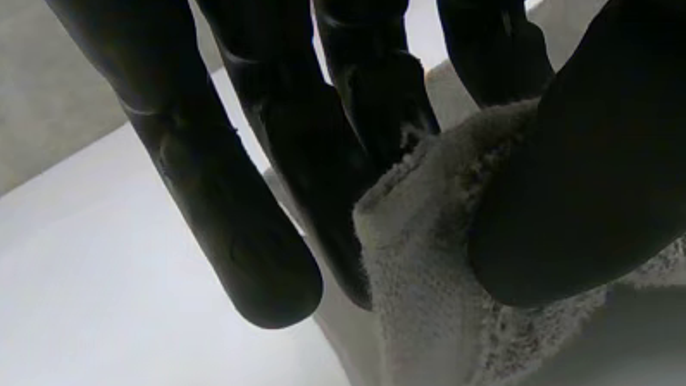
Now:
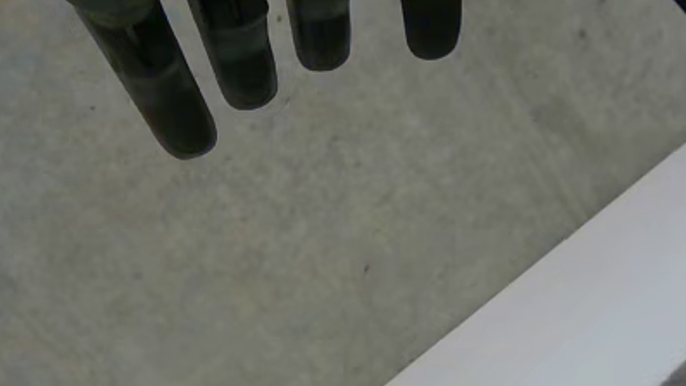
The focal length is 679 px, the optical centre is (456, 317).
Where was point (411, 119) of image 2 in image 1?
out of view
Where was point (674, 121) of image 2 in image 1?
out of view
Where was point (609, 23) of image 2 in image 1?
out of view
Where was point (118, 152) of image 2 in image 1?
out of view
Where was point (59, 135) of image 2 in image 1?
out of view
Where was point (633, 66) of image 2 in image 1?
out of view
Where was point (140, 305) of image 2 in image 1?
out of view
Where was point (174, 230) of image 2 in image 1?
out of view
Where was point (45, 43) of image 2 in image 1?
out of view
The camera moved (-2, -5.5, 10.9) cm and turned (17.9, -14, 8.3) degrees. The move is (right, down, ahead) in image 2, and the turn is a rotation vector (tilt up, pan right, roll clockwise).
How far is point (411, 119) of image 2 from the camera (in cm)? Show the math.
Same point in image 1: out of view, so can't triangulate
Depth by eye ≈ 62.7 cm
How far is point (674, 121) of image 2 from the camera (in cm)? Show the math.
Same point in image 1: out of view, so can't triangulate
Depth by eye ≈ 70.3 cm
